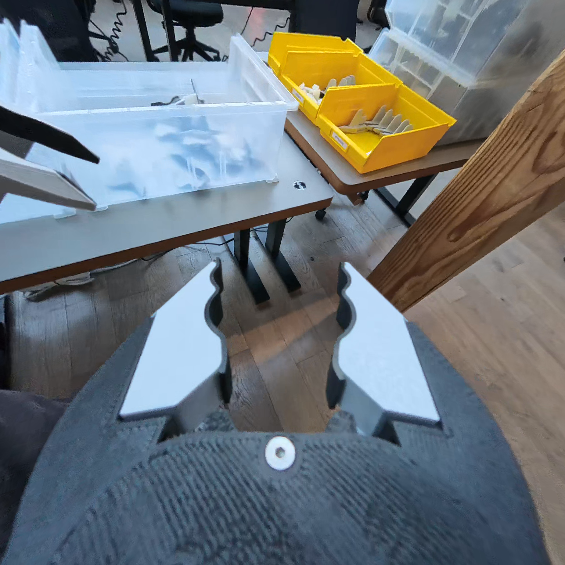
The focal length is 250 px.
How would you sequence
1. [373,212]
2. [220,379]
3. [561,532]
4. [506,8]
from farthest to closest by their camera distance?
[373,212], [561,532], [506,8], [220,379]

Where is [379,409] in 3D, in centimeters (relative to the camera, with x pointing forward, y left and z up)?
(6.2, -2.4, -3.3)

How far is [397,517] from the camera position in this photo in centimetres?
4.2

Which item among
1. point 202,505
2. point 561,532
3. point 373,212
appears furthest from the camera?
point 373,212

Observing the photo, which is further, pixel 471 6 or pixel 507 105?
pixel 507 105

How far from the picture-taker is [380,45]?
0.75 m

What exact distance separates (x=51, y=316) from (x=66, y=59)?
3.304 feet

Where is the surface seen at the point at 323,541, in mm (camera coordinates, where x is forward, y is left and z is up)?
(39, -6, -42)

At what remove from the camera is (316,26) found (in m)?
1.19

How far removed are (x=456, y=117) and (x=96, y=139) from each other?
850 mm

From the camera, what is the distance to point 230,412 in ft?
3.20

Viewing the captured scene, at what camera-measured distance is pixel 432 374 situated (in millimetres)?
70

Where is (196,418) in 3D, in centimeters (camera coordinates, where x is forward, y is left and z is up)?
(6.6, 2.3, -3.7)

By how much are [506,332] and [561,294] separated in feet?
2.09

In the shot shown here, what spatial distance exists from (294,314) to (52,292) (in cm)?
111.3

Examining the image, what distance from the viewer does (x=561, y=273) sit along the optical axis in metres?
1.73

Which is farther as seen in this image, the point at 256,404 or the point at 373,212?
the point at 373,212

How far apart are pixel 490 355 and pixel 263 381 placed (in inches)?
47.41

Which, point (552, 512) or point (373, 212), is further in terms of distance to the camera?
point (373, 212)

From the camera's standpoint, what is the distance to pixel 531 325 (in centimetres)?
144.5

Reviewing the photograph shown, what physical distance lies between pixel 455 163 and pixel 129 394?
975 mm

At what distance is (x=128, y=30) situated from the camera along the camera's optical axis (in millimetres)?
2569

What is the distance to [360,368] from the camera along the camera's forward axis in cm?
7.2
